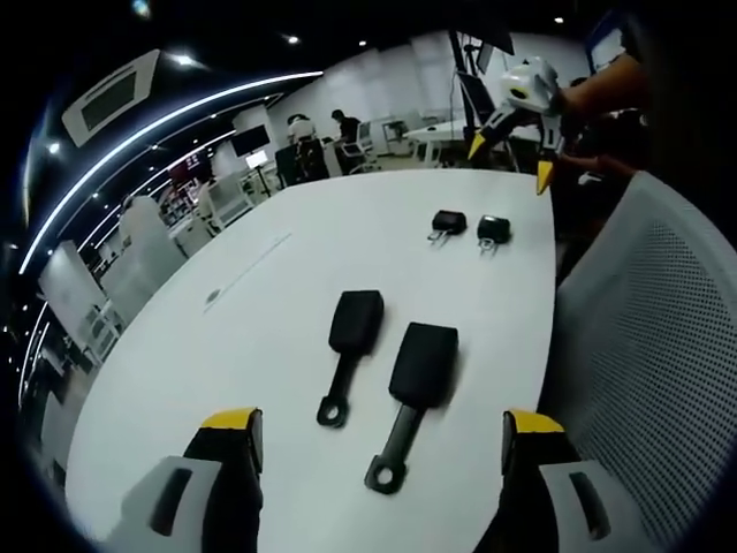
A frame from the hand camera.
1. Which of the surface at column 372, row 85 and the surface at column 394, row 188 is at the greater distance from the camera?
the surface at column 372, row 85
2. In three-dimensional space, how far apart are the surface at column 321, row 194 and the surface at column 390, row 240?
506 mm
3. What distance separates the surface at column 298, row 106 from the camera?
4509 mm
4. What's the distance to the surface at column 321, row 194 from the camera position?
795 mm
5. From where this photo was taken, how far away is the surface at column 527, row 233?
339 mm
